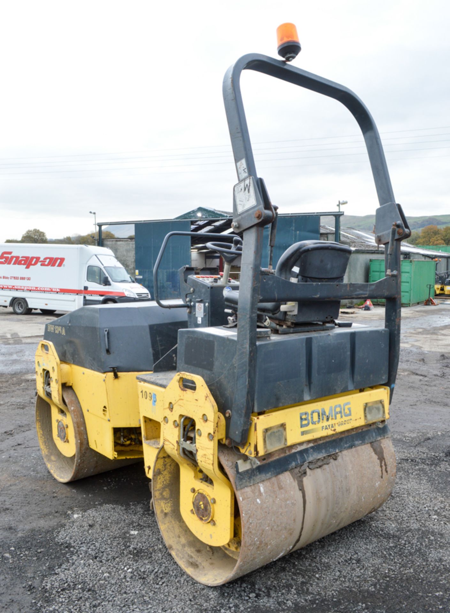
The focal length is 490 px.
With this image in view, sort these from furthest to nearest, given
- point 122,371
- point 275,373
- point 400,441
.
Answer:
point 400,441 > point 122,371 > point 275,373

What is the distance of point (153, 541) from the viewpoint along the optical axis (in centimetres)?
301

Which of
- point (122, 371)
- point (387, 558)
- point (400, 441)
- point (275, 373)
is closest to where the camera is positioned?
point (275, 373)

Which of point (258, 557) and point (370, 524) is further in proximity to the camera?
point (370, 524)

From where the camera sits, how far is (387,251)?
272cm

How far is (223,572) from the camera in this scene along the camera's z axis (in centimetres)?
257

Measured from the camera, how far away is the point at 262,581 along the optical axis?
260 centimetres

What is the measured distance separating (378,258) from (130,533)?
23.8 m

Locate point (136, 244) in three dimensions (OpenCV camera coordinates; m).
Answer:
(-4.31, -3.03, 23.80)

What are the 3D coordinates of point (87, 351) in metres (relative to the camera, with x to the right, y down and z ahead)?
(-0.97, 0.32, 3.46)

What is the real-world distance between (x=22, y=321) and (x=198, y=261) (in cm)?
1377

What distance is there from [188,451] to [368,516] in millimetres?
1556

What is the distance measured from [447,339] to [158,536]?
1066 cm

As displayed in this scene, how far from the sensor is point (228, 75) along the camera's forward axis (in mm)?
2275

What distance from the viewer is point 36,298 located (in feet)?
55.7

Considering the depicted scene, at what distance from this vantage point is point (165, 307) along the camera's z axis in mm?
3494

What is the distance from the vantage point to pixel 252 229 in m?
2.19

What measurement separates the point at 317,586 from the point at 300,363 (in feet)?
3.90

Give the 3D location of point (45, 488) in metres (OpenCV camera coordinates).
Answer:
(-1.40, 1.42, 3.82)

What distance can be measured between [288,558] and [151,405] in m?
1.17

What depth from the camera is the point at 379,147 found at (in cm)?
287

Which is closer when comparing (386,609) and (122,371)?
(386,609)

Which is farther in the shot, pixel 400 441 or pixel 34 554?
pixel 400 441
